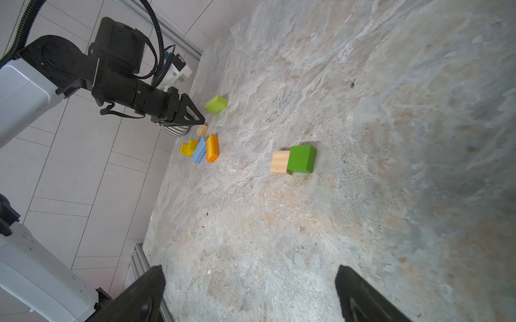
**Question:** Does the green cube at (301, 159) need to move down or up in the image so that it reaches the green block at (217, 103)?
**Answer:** up

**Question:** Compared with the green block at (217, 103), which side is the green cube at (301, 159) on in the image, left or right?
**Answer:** right

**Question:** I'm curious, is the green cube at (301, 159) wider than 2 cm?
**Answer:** yes

